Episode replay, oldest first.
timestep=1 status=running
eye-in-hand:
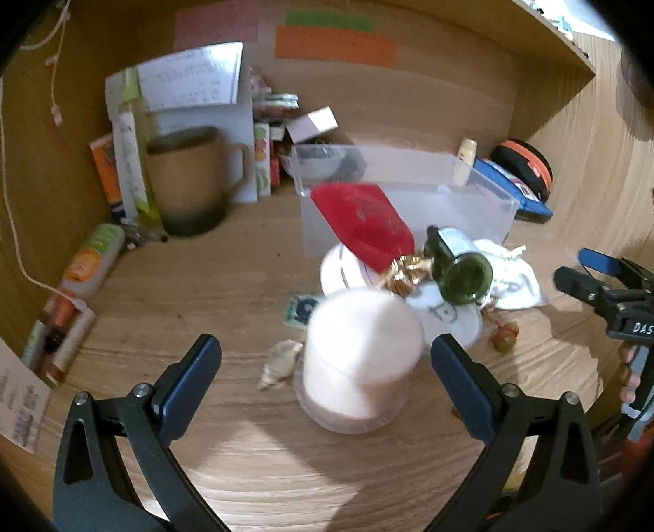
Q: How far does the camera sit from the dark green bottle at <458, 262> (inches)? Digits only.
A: 5.8
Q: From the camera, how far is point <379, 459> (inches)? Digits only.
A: 4.4
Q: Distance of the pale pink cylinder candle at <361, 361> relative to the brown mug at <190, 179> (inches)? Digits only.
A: 9.4
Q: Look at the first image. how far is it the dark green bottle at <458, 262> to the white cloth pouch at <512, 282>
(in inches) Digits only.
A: 3.7
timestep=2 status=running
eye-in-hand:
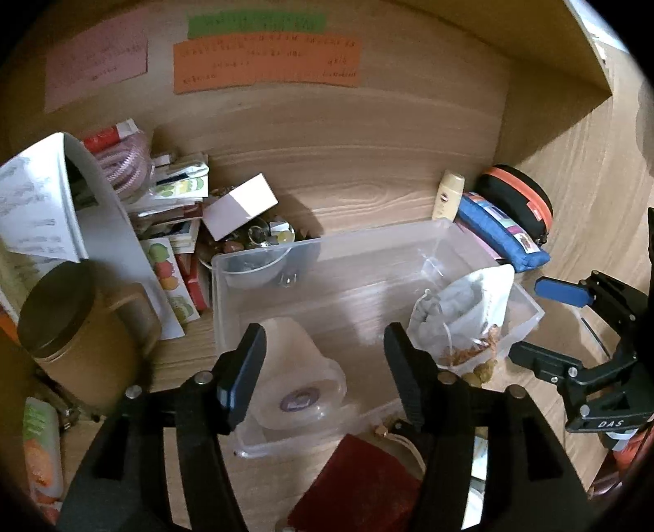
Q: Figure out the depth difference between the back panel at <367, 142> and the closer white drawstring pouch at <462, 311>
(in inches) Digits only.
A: 4.3
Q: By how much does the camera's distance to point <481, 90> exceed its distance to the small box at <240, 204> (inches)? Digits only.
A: 2.6
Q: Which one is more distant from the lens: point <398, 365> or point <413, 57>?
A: point <413, 57>
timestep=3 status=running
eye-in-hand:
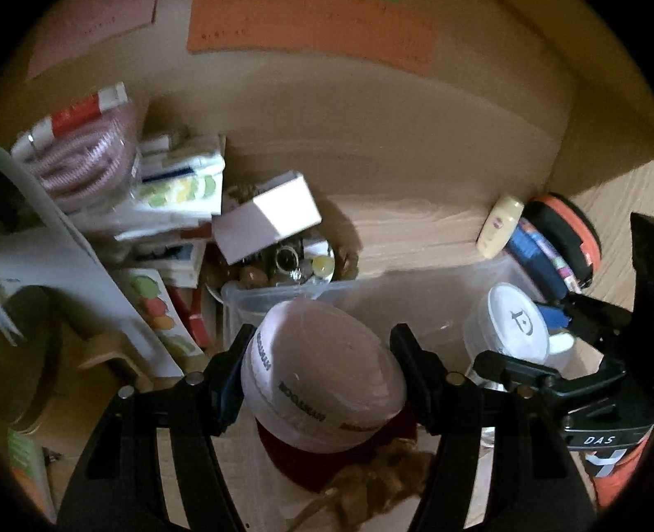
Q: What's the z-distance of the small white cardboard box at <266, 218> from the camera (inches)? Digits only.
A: 6.2
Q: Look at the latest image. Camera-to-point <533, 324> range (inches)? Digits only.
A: 4.9
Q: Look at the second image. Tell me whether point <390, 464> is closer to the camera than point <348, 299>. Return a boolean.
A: True
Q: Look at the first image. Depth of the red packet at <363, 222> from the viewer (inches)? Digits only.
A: 6.0
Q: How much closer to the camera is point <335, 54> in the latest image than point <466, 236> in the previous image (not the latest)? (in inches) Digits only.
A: 3.9
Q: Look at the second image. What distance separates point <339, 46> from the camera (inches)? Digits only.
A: 8.1
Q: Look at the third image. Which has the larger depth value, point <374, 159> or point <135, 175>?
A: point <374, 159>
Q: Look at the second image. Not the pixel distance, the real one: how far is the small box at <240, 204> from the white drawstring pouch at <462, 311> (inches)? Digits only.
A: 8.7
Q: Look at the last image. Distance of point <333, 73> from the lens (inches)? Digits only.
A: 6.3
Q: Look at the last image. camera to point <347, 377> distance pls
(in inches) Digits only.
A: 2.8
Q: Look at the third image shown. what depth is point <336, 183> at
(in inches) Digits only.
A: 9.2
